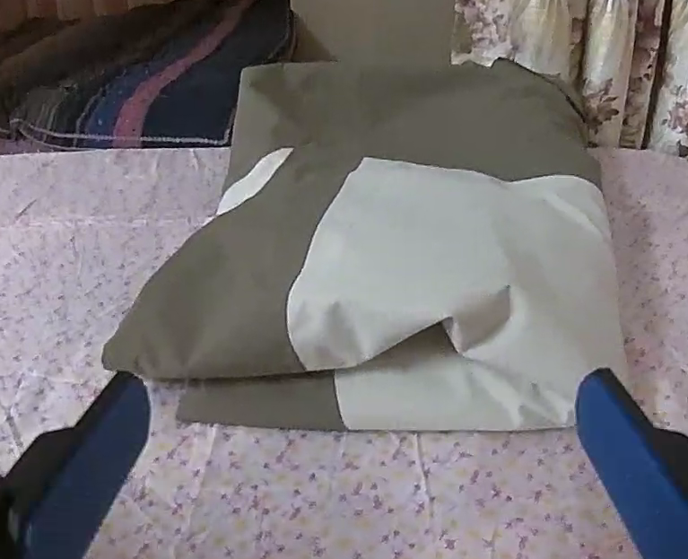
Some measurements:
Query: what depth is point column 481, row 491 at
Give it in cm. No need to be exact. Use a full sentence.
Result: Point column 481, row 491 is at a depth of 24 centimetres.
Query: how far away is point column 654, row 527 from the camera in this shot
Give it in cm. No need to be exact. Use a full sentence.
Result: Point column 654, row 527 sits 7 centimetres from the camera.
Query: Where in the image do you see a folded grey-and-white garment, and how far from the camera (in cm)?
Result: column 385, row 272, 24 centimetres
